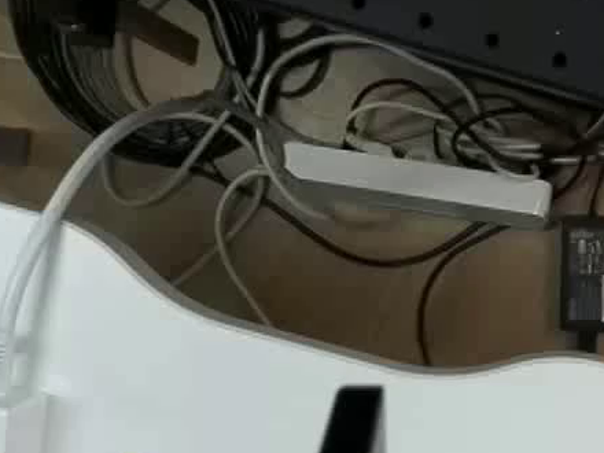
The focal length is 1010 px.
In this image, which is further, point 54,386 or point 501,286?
point 501,286

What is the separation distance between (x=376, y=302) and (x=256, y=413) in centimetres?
76.6

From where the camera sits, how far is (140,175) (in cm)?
134.6

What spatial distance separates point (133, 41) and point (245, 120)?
0.17m

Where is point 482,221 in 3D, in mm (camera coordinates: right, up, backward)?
(217, 7, -1203)

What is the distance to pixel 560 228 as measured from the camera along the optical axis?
1167 millimetres

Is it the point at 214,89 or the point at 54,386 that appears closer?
the point at 54,386

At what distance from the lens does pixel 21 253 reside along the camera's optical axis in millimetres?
525

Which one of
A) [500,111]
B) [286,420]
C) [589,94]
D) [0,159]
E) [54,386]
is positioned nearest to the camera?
[589,94]

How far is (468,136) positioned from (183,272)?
1.360 ft

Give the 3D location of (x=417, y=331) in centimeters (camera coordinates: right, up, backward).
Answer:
(14.4, -13.1, -125.1)

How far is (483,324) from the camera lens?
1.23 metres

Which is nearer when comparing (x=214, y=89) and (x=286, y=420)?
(x=286, y=420)

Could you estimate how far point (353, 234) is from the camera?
49.79 inches

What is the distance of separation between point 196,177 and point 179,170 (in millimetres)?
26

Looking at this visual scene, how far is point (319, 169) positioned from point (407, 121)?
12.2cm

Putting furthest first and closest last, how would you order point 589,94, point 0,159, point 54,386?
point 0,159, point 54,386, point 589,94

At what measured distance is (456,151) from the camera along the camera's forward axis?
3.862 ft

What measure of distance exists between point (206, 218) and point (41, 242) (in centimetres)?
80.2

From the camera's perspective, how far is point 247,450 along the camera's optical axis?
0.51 m

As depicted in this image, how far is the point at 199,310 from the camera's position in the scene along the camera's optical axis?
0.52 meters

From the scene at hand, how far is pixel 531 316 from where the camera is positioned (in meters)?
1.21

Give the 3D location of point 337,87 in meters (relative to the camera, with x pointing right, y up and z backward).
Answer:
(0.044, 0.166, -1.235)
